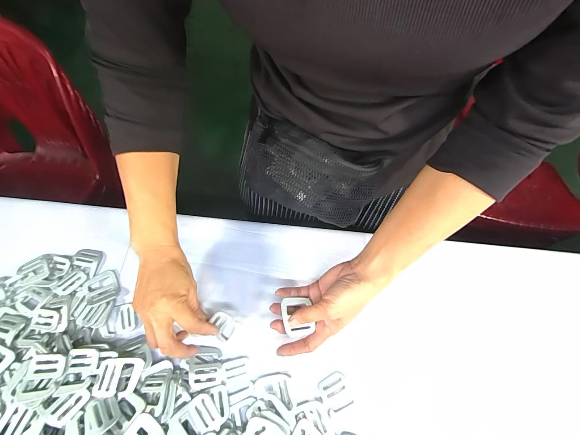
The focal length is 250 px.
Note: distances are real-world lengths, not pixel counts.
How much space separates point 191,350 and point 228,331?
0.159 ft

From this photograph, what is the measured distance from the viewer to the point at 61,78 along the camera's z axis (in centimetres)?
58.4

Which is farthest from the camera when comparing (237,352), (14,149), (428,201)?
(14,149)

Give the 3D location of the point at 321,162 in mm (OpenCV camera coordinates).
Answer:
(36, -62, 286)

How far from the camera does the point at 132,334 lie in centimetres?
33.8

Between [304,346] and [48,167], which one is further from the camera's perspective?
[48,167]

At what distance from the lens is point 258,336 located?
344mm

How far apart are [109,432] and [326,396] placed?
24.1cm

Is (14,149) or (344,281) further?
(14,149)

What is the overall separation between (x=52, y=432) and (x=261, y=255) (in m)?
0.305

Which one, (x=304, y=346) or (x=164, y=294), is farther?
(x=304, y=346)

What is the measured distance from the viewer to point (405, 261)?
276mm

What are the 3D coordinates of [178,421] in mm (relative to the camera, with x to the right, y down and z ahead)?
(-122, 225, 279)

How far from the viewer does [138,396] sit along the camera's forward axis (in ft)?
0.961

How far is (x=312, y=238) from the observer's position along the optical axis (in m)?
0.414

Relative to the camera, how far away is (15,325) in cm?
32.1

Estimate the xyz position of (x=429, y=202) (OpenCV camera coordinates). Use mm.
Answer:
(144, -15, 262)

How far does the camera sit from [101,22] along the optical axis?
0.738 ft

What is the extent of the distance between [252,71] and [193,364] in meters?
0.385

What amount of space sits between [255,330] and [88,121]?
27.62 inches

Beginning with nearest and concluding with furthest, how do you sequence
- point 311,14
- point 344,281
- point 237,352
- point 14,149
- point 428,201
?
point 311,14 → point 428,201 → point 344,281 → point 237,352 → point 14,149

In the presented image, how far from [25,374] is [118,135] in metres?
0.290

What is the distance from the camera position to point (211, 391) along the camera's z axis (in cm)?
30.3
